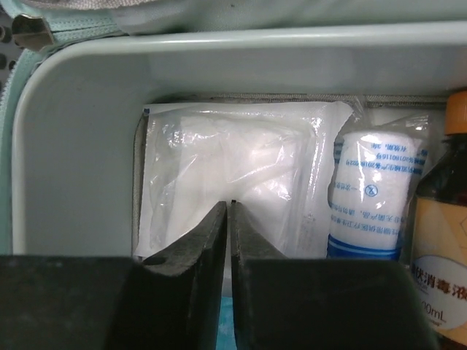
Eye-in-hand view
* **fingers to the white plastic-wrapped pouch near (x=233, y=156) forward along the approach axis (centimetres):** 1.7
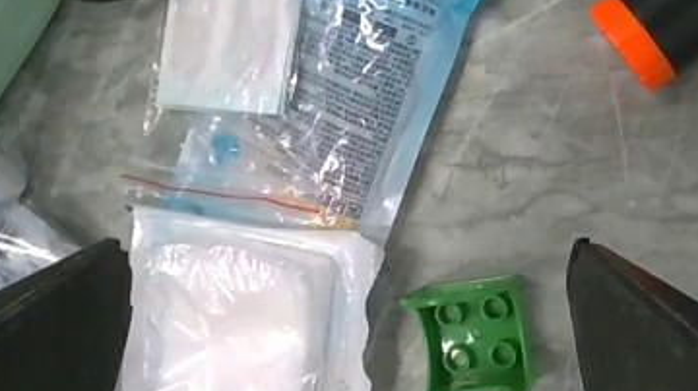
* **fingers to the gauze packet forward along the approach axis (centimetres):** 4.2
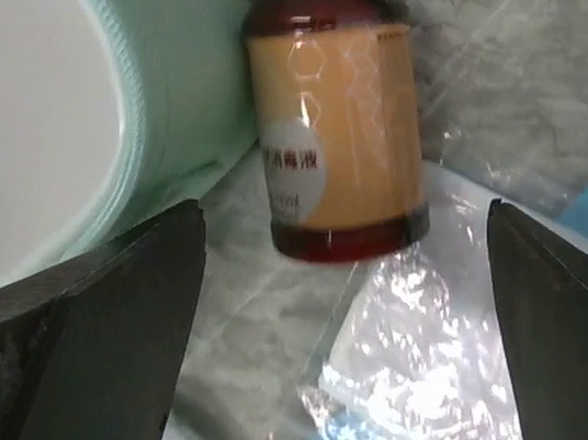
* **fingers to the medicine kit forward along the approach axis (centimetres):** 2.5
